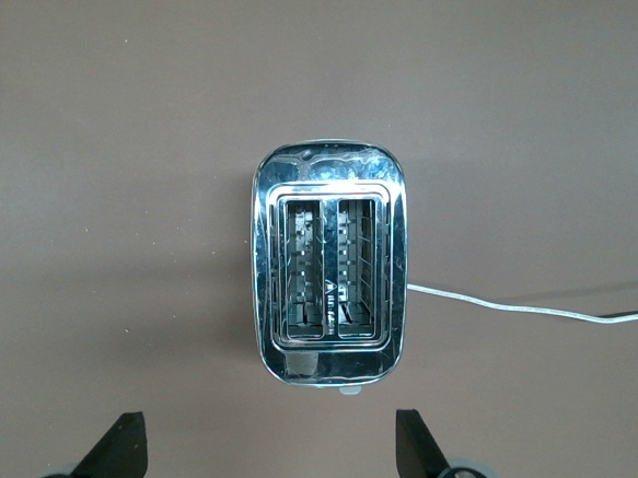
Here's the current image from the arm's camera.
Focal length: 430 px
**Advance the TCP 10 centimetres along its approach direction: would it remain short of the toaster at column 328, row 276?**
Yes

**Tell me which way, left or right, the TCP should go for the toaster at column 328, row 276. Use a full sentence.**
To grasp the toaster at column 328, row 276, the jaws have to slide right.

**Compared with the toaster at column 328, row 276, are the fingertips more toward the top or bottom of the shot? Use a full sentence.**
The fingertips are closer to the bottom edge than the toaster at column 328, row 276.

